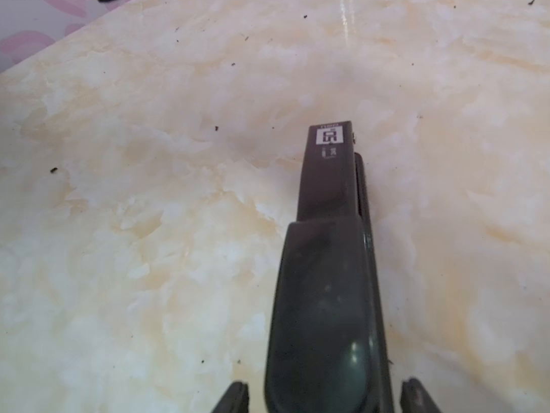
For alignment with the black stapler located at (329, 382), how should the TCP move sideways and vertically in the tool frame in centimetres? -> 0.3 cm right, then 2.0 cm up
